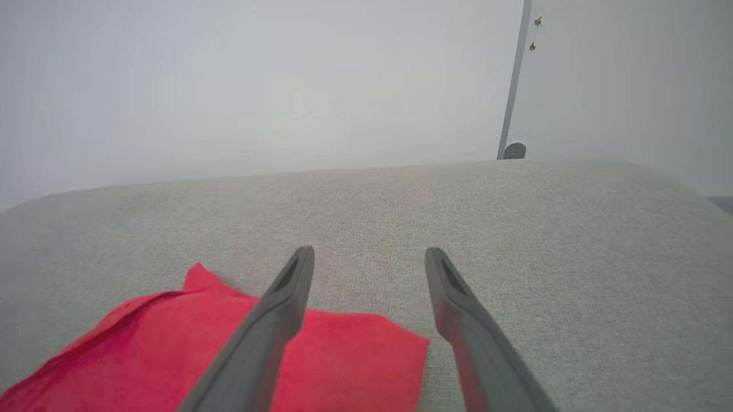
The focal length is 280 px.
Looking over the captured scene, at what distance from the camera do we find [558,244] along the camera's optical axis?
23.6cm

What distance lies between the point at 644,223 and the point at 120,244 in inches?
21.11

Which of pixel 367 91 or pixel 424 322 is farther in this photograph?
pixel 367 91

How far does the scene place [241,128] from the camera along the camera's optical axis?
576 mm

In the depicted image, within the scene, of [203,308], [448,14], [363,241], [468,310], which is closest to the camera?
[468,310]

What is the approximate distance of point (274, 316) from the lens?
0.08 metres

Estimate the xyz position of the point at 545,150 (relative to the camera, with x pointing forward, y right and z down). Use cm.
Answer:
(55.5, 36.4, -11.0)

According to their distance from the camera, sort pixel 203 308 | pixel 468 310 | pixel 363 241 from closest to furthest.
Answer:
1. pixel 468 310
2. pixel 203 308
3. pixel 363 241

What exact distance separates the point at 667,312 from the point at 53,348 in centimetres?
46.6

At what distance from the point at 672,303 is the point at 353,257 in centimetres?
23.6

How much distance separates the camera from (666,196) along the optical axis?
27.4cm

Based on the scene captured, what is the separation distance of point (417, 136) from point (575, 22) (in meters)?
0.30

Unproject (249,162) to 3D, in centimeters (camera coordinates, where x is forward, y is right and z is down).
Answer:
(62.6, -25.4, -9.4)

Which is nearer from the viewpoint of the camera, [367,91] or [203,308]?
[203,308]

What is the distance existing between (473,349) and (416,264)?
171 millimetres

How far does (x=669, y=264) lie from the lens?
20.9cm

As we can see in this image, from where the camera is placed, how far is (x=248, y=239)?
11.25 inches

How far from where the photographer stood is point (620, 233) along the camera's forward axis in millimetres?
239

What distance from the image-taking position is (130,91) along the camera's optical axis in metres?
0.55

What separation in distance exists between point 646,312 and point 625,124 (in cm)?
49.1

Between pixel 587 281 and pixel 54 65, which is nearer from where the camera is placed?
pixel 587 281

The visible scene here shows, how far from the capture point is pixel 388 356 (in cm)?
16.1

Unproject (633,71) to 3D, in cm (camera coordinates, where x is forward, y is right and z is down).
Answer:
(45.0, 45.5, -22.6)
